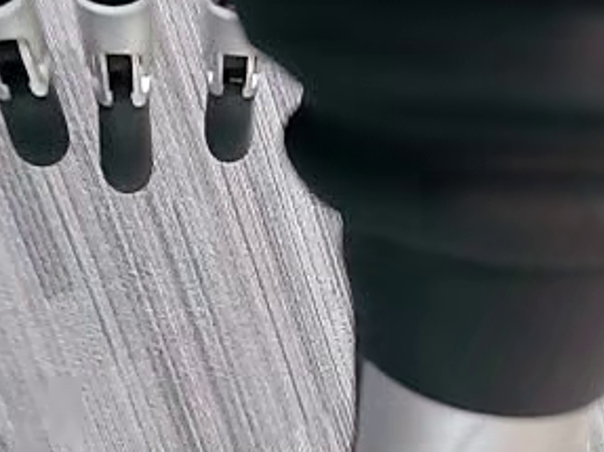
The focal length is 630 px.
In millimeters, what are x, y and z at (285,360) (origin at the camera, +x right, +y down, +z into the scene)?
(-21, 154, 725)

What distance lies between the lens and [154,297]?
63.8cm

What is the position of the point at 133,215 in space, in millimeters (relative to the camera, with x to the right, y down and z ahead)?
(-172, -11, 635)

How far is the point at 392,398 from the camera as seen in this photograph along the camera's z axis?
2.80 inches

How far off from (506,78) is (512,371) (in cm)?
2.9

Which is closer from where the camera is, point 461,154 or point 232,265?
point 461,154

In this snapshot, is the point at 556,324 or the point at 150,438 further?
the point at 150,438

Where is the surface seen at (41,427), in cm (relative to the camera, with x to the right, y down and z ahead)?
(-24.2, 18.6, 55.4)

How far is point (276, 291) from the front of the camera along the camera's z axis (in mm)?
730

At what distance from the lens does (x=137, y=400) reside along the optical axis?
24.11 inches

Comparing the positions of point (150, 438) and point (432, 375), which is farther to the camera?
point (150, 438)

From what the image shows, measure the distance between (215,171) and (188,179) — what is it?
3.6 centimetres

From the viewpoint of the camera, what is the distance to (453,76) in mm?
56

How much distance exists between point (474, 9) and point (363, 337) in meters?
0.04

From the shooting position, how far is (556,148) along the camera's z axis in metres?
0.06

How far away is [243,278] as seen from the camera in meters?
0.70

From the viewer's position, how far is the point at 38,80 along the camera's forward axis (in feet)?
0.50

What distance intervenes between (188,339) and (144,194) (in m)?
0.16

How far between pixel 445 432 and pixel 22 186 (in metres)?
0.58

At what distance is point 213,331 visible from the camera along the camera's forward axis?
673 millimetres

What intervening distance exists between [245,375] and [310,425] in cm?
11.1
